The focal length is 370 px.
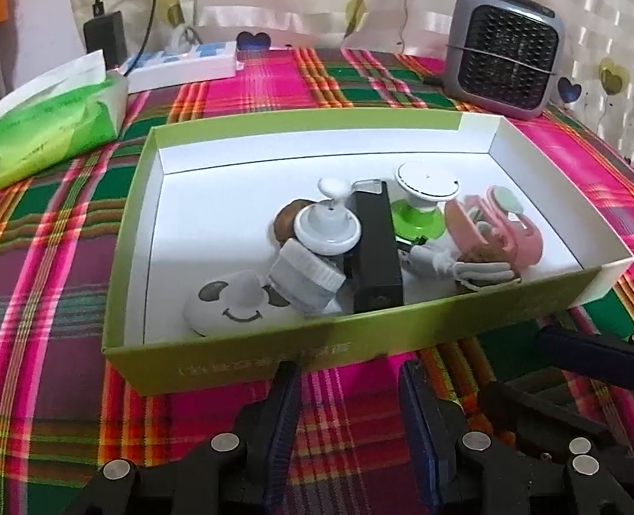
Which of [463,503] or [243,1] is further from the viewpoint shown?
[243,1]

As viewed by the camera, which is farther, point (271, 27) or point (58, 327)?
point (271, 27)

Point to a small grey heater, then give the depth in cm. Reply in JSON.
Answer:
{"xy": [507, 52], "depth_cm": 28.4}

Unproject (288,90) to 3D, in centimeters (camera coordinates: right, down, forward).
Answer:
(-3.0, -16.1, 32.9)

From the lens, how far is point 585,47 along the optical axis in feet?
1.291

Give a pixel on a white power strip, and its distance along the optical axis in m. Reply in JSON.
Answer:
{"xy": [182, 64], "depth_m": 0.330}

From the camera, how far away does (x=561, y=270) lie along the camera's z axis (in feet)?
0.581

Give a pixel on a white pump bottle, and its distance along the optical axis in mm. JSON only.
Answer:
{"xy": [328, 224], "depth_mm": 139}

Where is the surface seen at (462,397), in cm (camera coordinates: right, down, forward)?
(5.6, 5.5, 12.7)

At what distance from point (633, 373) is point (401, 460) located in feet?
0.315

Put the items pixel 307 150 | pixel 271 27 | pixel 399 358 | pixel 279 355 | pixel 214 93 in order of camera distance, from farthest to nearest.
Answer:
pixel 271 27 → pixel 214 93 → pixel 307 150 → pixel 399 358 → pixel 279 355

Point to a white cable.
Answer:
(462, 267)

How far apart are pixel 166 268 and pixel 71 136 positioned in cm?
15.8

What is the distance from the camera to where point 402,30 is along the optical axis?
43.2 cm

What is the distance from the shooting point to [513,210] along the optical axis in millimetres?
176

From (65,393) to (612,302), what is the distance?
28.3 cm

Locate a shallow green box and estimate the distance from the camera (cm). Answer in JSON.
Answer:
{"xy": [230, 356], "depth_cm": 11.2}

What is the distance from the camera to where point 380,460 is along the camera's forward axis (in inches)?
4.38

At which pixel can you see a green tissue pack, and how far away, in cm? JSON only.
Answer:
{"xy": [51, 129], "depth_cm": 21.8}

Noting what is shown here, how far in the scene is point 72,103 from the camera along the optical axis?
227 mm

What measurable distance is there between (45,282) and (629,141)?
1004mm

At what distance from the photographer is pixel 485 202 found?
0.185 meters

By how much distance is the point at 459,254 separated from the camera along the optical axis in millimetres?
168
